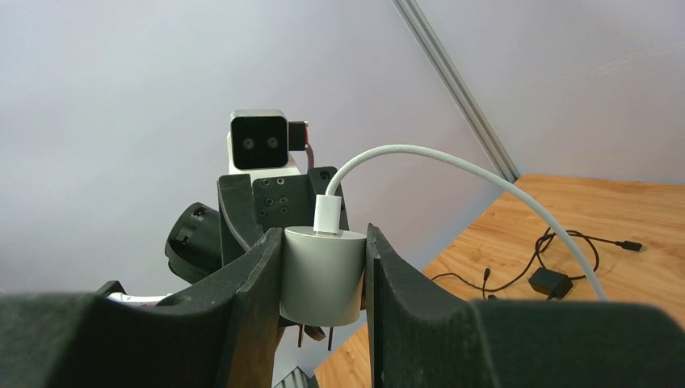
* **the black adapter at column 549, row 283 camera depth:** 21.3 inches.
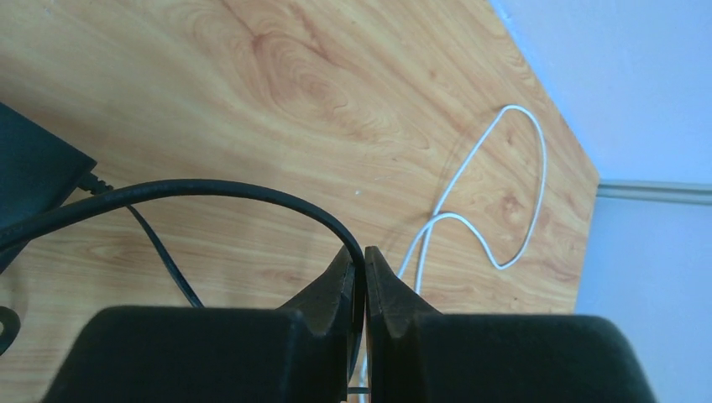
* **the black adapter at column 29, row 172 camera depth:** 3.9 inches.
